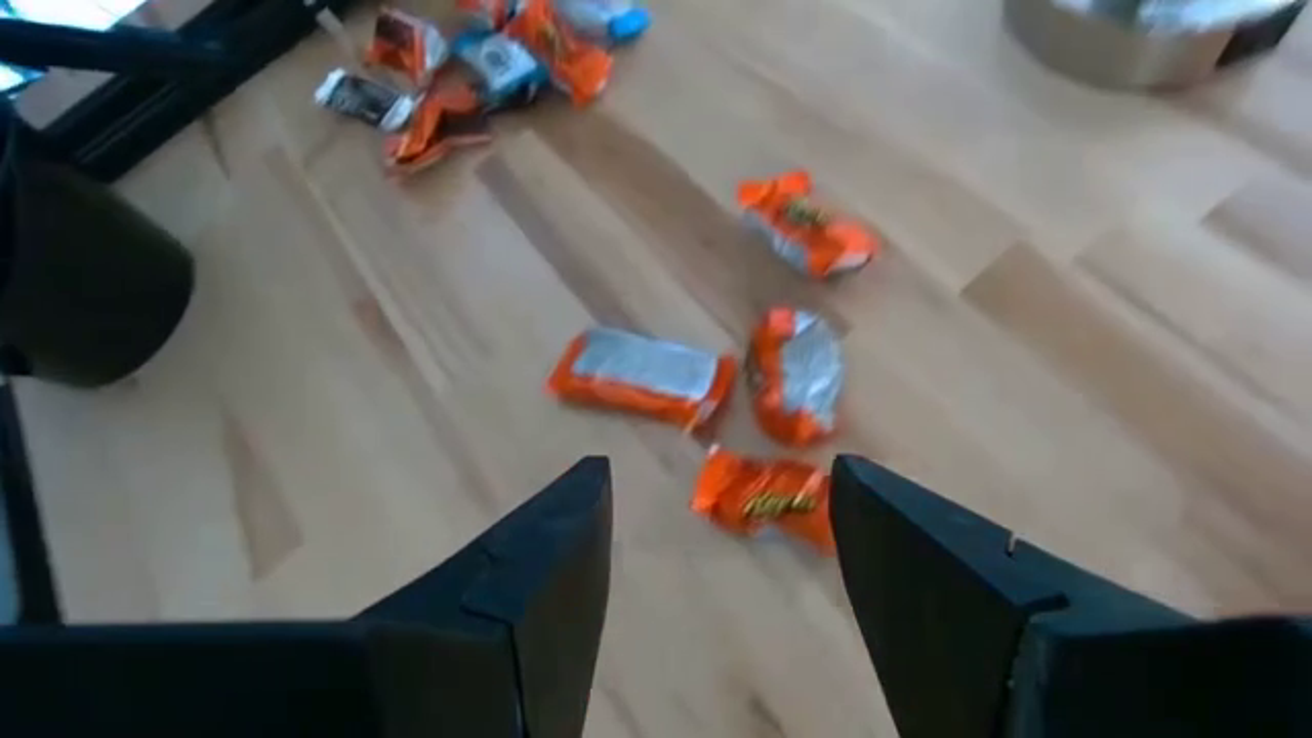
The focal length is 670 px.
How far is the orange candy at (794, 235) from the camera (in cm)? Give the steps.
Actual span: about 2.8 cm
Opposite edges: (778, 254), (820, 206)
Span in pixels = sqrt((820 - 778)^2 + (254 - 206)^2) = 64 px
Distance from the camera = focal length * actual span / span in pixels = 670 * 2.8 / 64 = 29.3 cm
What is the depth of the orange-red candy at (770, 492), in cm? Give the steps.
Actual span: about 2.6 cm
Opposite edges: (763, 527), (777, 463)
Span in pixels = sqrt((777 - 763)^2 + (527 - 463)^2) = 66 px
Distance from the camera = focal length * actual span / span in pixels = 670 * 2.6 / 66 = 26.4 cm
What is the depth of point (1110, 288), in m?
0.281
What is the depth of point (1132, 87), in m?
0.311
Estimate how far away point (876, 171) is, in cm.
32.9
